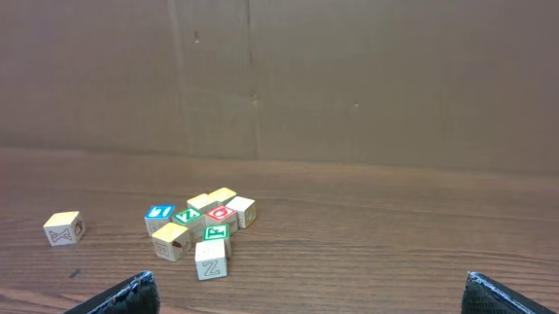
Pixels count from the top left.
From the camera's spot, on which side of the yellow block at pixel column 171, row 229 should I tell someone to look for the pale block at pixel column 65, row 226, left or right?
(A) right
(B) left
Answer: (B) left
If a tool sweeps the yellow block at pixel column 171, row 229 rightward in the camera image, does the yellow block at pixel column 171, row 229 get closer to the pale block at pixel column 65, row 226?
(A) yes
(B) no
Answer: (B) no
